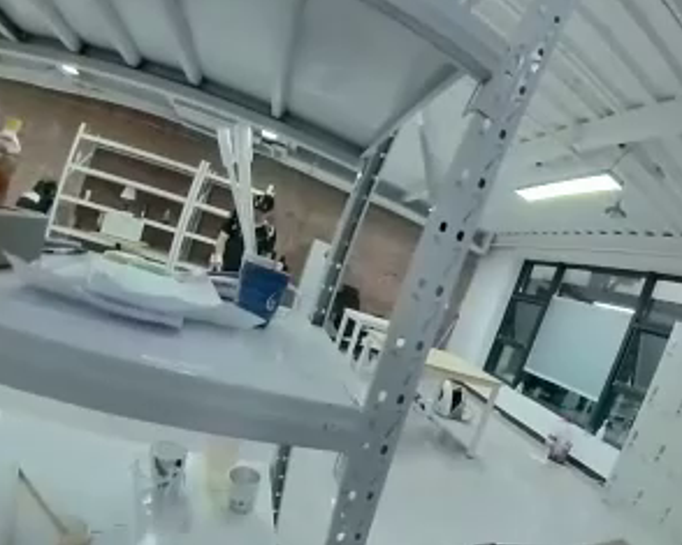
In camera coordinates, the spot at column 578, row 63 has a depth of 1.8 meters.
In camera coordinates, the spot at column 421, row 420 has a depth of 3.3 meters.
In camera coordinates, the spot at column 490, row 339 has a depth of 4.6 meters.
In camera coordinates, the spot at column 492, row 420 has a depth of 4.0 meters.
